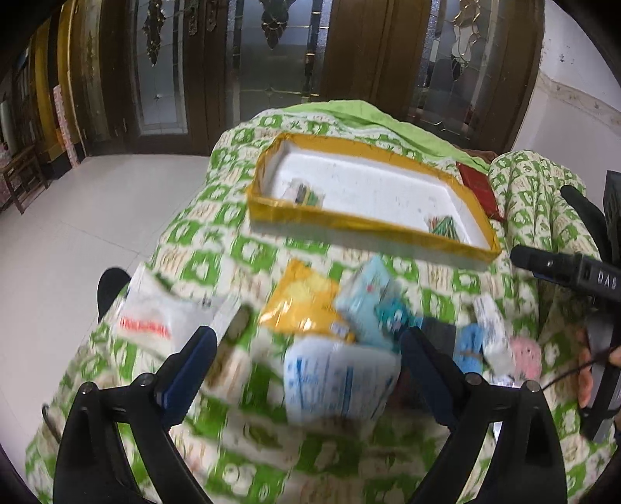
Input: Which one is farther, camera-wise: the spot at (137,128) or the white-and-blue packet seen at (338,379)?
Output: the spot at (137,128)
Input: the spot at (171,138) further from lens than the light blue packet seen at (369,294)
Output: yes
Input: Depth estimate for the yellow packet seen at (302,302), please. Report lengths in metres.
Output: 0.17 metres
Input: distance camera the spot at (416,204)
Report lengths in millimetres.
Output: 311 millimetres
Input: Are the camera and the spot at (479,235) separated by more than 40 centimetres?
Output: no
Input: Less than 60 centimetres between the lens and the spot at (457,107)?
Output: no
